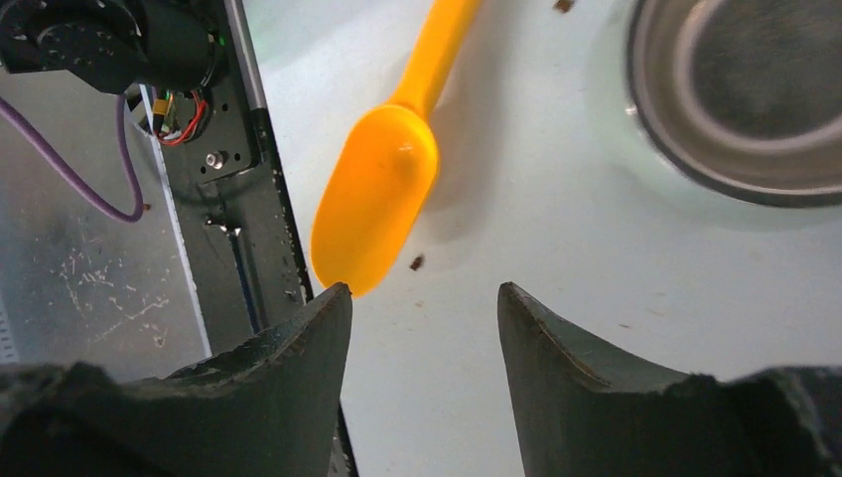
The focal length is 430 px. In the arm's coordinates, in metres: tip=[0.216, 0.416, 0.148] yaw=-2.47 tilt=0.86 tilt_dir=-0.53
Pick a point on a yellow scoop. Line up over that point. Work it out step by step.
Yellow scoop: at (387, 166)
Where the gripper would land: (507, 246)
Offset right in the picture ≈ -0.071 m
Offset up in the picture ≈ 0.052 m
Picture right, in the arm's axes = (cos(yaw), sin(yaw)) = (cos(-2.47), sin(-2.47)) = (-0.783, -0.622)
Picture up, in the arm's axes = (-sin(yaw), cos(yaw)) = (0.622, -0.783)
Move = offset right × picture right + offset up × picture up = -0.071 × (-0.783, -0.622) + 0.052 × (0.622, -0.783) = (0.088, 0.003) m
New position = tip + move = (0.216, 0.416) + (0.088, 0.003) = (0.304, 0.419) m
Distance to move = √(0.088² + 0.003²) = 0.088 m
Lined up before the move (within 0.02 m)? 0.088 ≥ 0.02, so no
